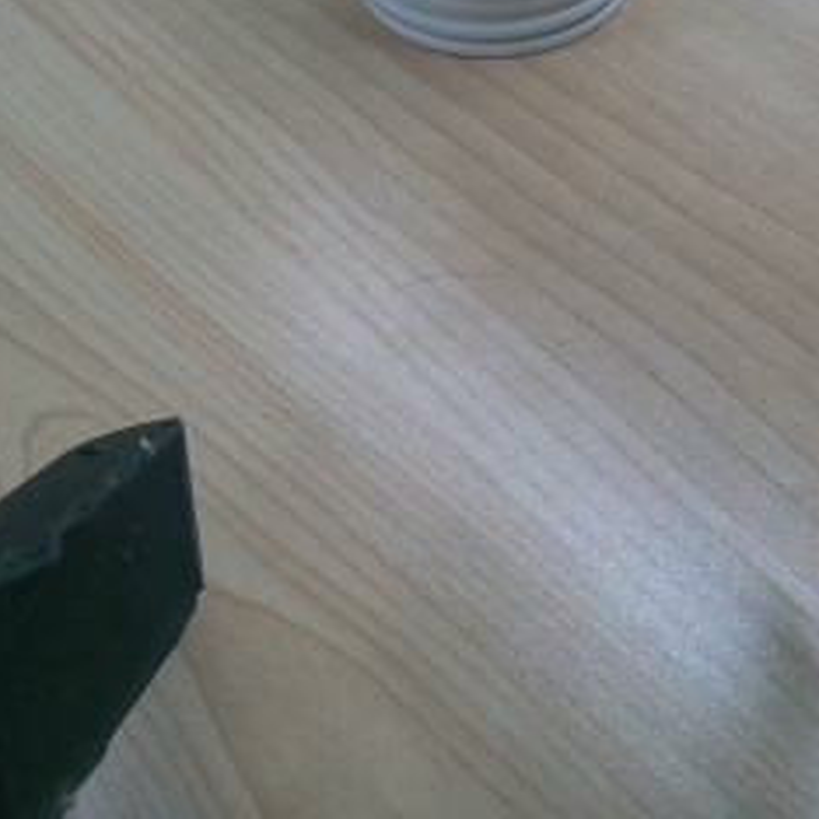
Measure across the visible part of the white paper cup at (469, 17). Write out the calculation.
True size: about 5.8 cm
Opposite edges: (376, 17), (610, 17)
Apparent size = 610 - 376 = 234 px
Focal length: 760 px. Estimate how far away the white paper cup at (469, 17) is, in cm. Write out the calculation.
Distance from the camera = focal length * true size / apparent size = 760 * 5.8 / 234 = 18.8 cm
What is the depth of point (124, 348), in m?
0.148
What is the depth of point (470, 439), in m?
0.138
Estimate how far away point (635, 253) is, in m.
0.157
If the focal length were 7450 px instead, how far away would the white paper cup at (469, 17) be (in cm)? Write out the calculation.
Distance from the camera = focal length * true size / apparent size = 7450 * 5.8 / 234 = 184.7 cm
